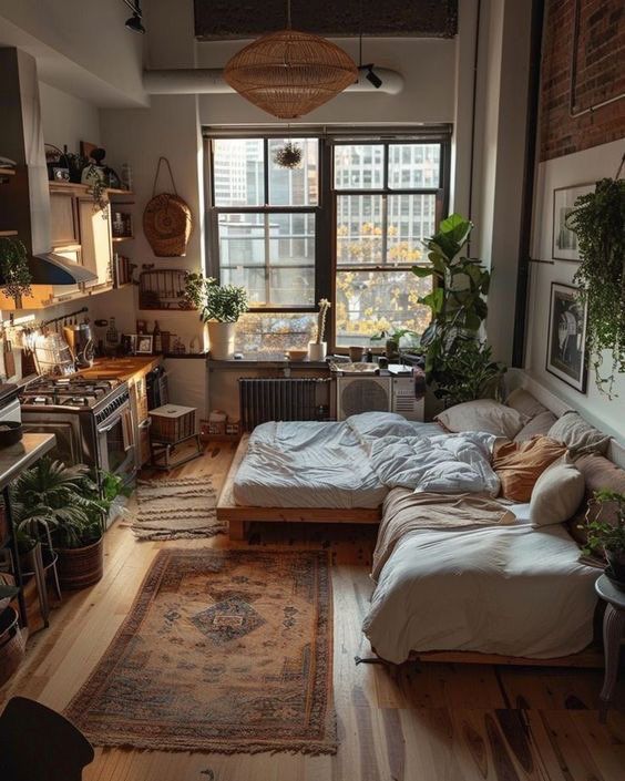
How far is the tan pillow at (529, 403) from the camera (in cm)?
550.0
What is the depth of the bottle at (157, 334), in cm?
684.0
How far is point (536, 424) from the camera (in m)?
4.988
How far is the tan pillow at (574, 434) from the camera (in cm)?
434.8
